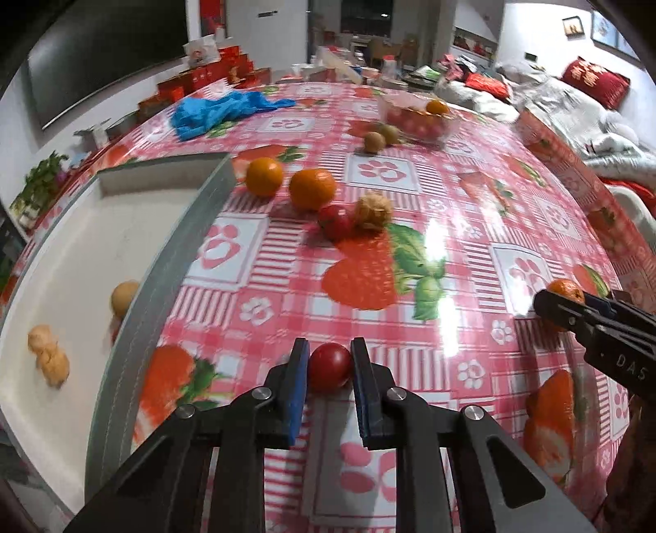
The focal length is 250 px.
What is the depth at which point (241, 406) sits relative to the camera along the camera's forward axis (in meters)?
0.068

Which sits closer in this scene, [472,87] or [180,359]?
[180,359]

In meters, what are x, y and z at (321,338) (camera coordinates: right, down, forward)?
(-0.005, 0.031, 0.134)

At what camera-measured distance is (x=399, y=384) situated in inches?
4.71

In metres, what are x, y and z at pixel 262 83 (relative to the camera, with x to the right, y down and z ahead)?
(-0.711, -2.056, 1.980)

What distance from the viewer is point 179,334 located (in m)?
0.130

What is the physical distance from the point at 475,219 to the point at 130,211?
13.25 inches

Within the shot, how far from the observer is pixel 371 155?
256 mm

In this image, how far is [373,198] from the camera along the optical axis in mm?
168

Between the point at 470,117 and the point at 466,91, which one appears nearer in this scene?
the point at 470,117

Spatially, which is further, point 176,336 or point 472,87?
point 472,87

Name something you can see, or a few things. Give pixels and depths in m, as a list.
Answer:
- longan [124, 298]: 0.112 m
- walnut [372, 213]: 0.167 m
- white tray [164, 282]: 0.128 m
- red cherry tomato [329, 367]: 0.105 m

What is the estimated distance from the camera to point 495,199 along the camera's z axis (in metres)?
0.226

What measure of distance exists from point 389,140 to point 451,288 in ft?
0.680

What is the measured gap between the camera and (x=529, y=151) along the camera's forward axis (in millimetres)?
363

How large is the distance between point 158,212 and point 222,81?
51.6cm

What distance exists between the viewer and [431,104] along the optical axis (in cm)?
28.4

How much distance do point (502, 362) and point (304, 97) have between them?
532 mm
